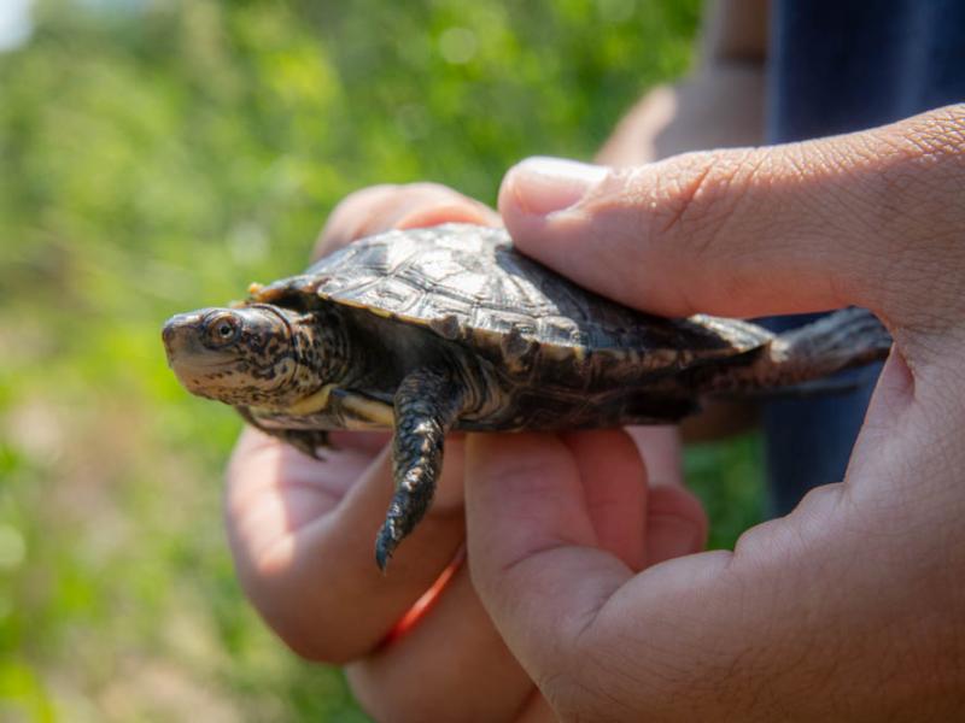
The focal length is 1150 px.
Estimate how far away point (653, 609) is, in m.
0.14
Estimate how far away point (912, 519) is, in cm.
12.4
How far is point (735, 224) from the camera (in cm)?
14.5
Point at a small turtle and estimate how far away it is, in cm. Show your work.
Location: (477, 351)
Edge pixels: (169, 351), (887, 351)
Span in pixels = 887 - 169 = 718 px
Real span: about 10.3 cm
Depth = focal length * real span / span in pixels = 1150 * 10.3 / 718 = 16.5 cm
